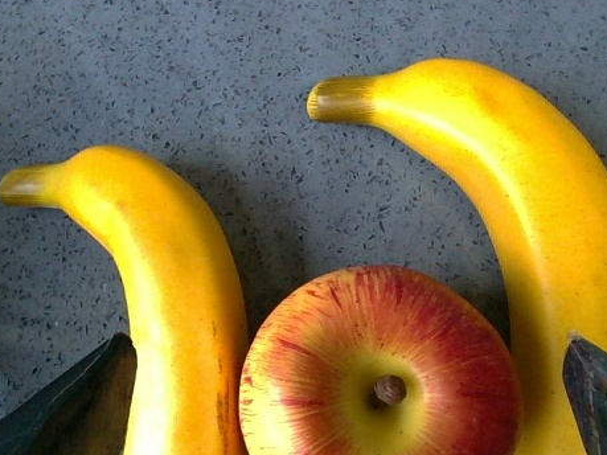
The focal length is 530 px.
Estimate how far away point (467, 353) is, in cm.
12.0
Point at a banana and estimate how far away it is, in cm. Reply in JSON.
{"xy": [540, 187], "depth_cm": 16.3}
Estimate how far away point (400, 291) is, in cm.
12.5
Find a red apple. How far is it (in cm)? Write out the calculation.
Position in the image: (381, 398)
Endpoints: (240, 408), (519, 408)
Size in the image = 519 - 240 = 279 px
Real size ~ 6.6 cm
Depth = focal length * real size / size in the image = 530 * 6.6 / 279 = 12.5 cm
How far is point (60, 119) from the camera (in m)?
0.226
